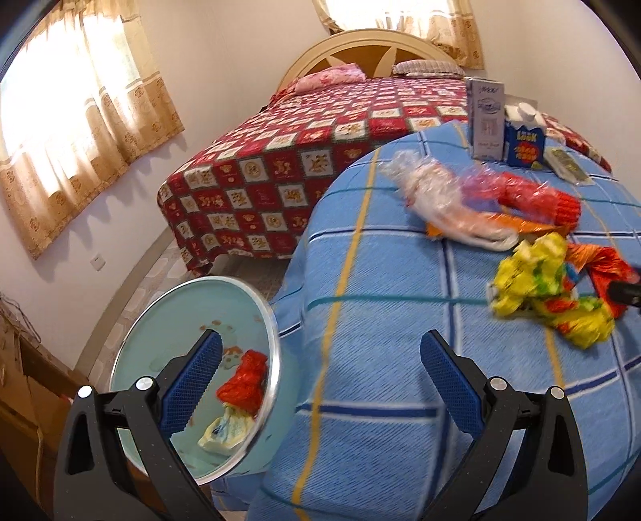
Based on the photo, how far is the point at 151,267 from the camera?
4.934 ft

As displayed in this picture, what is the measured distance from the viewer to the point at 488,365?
11.0 centimetres

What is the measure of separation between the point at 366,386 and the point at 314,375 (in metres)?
0.04

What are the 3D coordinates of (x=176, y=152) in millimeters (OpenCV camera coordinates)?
(-1209, -933, 1671)

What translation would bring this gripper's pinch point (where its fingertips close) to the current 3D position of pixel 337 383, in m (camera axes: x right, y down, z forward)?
(0.010, 0.035, 0.001)

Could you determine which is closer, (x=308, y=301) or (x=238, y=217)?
(x=308, y=301)

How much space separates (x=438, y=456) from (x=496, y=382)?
6.1cm

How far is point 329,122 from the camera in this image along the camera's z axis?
0.64 meters

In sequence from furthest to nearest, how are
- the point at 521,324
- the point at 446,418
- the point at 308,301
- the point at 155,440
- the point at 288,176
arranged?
the point at 288,176, the point at 308,301, the point at 521,324, the point at 446,418, the point at 155,440

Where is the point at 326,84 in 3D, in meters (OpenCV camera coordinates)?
(0.049, -1.440, 1.604)

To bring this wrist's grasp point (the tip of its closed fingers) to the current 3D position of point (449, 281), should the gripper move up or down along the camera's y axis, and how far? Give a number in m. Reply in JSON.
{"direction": "up", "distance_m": 0.022}

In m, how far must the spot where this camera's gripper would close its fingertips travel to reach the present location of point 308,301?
0.06

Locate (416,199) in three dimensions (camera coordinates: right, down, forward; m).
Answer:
(0.077, -0.052, 0.183)

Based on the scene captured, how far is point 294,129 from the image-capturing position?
2.205ft

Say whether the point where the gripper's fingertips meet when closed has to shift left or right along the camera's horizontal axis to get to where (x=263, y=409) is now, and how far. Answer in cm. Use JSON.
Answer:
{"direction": "left", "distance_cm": 3.7}

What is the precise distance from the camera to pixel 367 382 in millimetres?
124

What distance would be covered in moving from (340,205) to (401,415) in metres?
0.21

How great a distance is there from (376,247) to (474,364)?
13.9 centimetres

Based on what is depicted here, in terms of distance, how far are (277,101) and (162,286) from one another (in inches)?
67.51

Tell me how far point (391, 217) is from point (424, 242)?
45mm

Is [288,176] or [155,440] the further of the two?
[288,176]

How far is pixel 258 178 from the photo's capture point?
2.288ft

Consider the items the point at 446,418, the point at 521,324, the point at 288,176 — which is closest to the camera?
the point at 446,418

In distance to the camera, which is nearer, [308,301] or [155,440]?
[155,440]

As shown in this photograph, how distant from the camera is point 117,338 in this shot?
3.516 ft

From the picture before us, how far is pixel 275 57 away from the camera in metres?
1.85

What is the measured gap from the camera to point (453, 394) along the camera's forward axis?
7.2 cm
